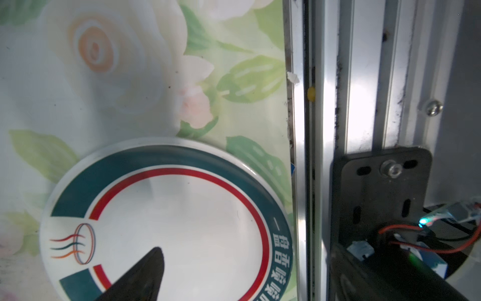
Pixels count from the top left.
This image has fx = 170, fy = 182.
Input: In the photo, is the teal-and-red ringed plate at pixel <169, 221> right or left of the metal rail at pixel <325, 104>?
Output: left
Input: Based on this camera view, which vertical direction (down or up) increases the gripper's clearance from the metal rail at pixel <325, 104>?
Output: down
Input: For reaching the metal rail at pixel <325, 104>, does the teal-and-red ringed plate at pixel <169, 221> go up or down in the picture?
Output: up
